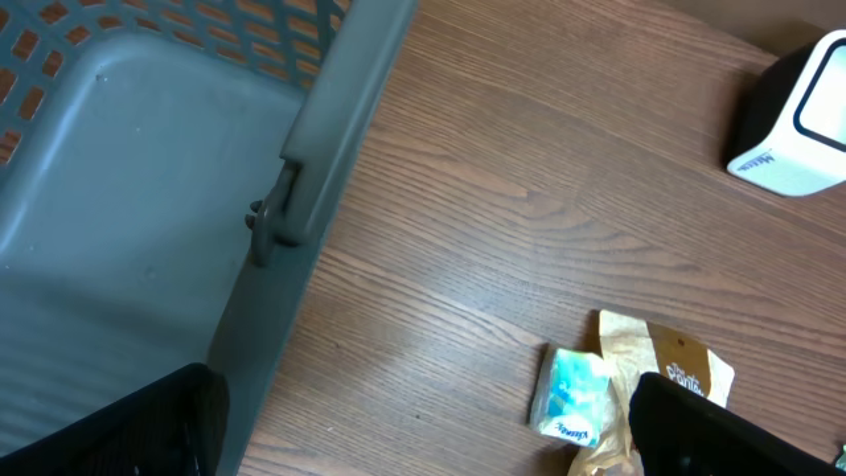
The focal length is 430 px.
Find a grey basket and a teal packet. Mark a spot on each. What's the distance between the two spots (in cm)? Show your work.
Grey basket: pixel (163, 91), depth ≈ 34.8 cm
Teal packet: pixel (571, 390), depth ≈ 35.2 cm
Gap across the image ≈ 41.5 cm
Depth gap = 35.2 - 34.8 = 0.4 cm
Distance = √(gap across the image² + depth gap²) = √(41.5² + 0.4²) = 41.5 cm
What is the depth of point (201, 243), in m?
0.337
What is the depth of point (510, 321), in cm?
38.6
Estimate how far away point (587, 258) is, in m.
0.403
